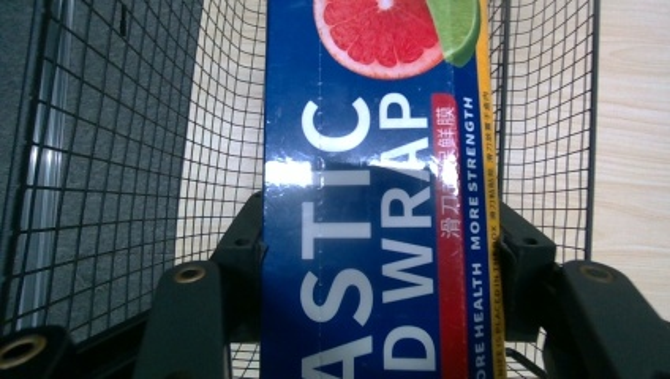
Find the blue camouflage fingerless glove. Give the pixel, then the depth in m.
I can't find the blue camouflage fingerless glove in this picture.

Kindly provide the distance between the point at (414, 193) and the point at (662, 182). Use m. Reply in plain English.
Estimated: 0.409 meters.

From this vantage point, how far off is the point at (203, 92)? Use m. Reply in plain English.
Maybe 0.336 meters.

